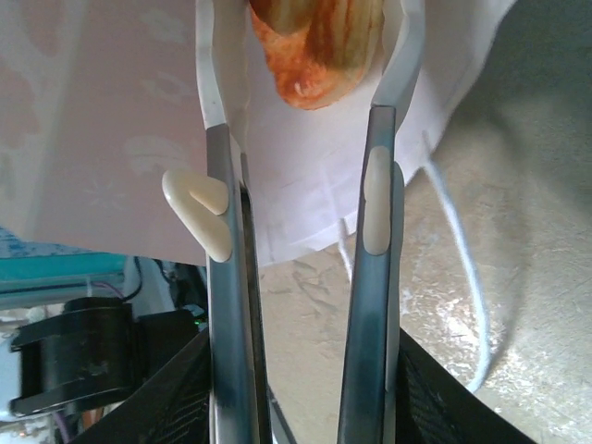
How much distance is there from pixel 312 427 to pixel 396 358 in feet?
0.646

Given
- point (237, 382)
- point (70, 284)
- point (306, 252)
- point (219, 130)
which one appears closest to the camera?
point (237, 382)

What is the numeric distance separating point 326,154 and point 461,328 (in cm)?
12.3

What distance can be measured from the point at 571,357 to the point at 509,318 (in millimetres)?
22

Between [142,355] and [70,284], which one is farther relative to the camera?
[70,284]

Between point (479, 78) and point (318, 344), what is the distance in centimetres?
17.5

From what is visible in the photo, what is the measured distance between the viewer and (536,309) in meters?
0.135

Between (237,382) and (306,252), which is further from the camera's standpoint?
(306,252)

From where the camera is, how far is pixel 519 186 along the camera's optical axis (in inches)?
5.49

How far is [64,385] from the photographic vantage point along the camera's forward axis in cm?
26.5

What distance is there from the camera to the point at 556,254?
13.0 cm

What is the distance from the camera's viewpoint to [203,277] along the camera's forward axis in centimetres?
38.2

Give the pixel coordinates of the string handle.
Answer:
[464, 251]

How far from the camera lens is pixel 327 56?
148mm

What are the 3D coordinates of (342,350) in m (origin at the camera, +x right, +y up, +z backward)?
(0.028, -0.078, -0.218)

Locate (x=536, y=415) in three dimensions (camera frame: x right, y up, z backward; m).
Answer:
(0.090, -0.073, -0.135)

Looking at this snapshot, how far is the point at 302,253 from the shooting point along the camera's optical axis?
0.814 feet

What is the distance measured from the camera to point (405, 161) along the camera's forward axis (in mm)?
181
